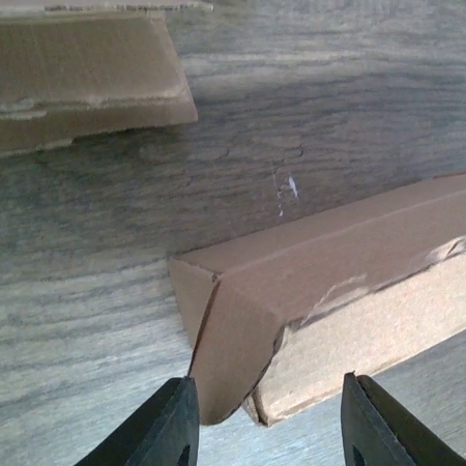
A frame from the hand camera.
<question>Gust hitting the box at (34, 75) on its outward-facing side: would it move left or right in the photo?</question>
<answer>Right.</answer>
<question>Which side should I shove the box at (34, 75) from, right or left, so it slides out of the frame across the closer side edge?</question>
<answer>Right.</answer>
